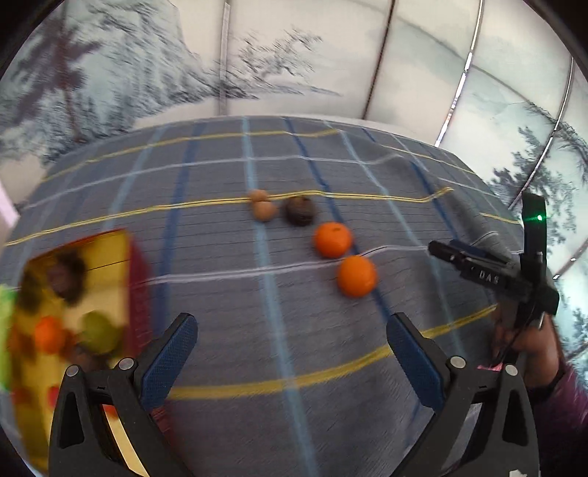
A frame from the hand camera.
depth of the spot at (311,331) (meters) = 0.185
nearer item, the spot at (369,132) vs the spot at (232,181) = spot at (232,181)
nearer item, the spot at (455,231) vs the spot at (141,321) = spot at (141,321)
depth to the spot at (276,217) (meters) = 0.266
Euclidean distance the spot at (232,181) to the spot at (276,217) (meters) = 0.094
